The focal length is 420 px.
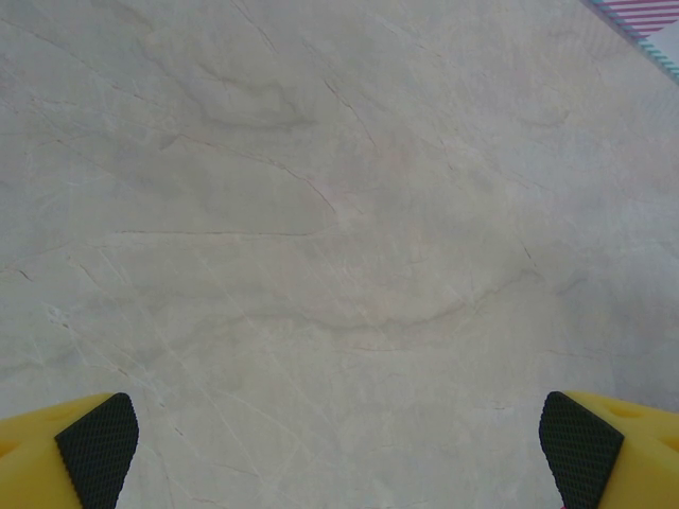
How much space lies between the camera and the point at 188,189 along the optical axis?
212 millimetres

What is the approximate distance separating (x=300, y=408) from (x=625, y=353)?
0.968ft

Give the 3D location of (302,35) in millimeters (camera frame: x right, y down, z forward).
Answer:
(-19, -134, 251)

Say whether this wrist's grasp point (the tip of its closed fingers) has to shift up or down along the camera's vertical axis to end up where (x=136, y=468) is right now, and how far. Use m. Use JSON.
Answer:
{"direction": "down", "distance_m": 0.062}

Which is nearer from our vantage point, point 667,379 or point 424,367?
point 424,367

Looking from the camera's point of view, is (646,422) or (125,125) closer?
(646,422)

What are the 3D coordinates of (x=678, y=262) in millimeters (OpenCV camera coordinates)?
(336, 6, 402)

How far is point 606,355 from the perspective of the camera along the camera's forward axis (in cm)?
34.1

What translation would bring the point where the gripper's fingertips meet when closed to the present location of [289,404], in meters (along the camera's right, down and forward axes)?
(-0.025, 0.044, 0.130)

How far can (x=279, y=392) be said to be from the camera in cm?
22.1

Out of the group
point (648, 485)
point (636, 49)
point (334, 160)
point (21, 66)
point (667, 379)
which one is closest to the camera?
point (648, 485)

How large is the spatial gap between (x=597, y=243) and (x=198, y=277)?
326mm

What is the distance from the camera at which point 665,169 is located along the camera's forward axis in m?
0.410

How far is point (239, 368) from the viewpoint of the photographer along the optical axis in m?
0.214

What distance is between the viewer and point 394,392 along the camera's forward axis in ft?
0.823

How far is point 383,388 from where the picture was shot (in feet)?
0.815

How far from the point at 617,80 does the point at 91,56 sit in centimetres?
43.8

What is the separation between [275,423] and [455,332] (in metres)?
0.131

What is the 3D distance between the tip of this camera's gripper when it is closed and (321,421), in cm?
14.8

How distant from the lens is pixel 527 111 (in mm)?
331

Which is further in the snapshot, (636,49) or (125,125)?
(636,49)

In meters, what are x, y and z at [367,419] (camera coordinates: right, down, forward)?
(0.020, 0.095, 0.242)

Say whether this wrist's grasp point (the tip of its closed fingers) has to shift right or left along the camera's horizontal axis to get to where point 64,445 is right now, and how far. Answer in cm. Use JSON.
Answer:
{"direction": "left", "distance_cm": 4.7}

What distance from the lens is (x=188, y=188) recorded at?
0.697 feet

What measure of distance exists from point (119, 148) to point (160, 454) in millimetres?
147

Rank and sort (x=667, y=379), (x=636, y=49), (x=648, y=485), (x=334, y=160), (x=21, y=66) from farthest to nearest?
(x=636, y=49), (x=667, y=379), (x=334, y=160), (x=21, y=66), (x=648, y=485)

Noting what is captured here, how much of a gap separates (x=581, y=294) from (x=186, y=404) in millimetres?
307
